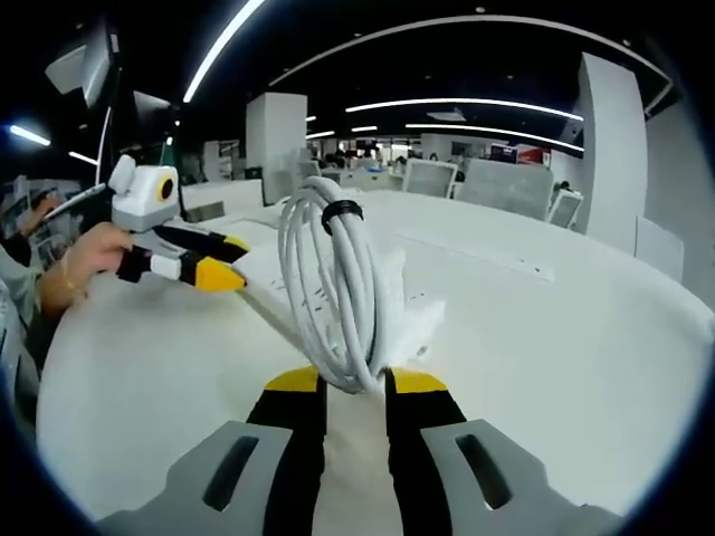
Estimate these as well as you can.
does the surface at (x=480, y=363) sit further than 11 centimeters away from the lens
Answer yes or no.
Yes.
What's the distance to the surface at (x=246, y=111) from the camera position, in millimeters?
4160
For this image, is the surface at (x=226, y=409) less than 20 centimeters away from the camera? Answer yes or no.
Yes.
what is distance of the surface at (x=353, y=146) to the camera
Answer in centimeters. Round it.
471
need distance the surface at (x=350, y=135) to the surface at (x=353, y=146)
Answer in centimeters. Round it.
39
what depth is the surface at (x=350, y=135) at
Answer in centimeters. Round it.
481
